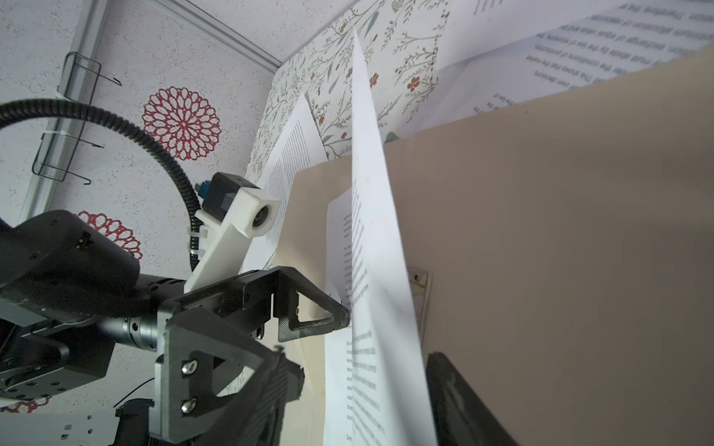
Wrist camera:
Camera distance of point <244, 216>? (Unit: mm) 194 mm
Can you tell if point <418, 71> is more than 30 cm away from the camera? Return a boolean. false
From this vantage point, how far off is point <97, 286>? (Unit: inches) 7.2 in
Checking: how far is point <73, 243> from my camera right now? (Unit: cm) 17.0 cm
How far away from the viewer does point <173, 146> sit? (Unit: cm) 67.9 cm
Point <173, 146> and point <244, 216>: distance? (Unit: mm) 651 mm
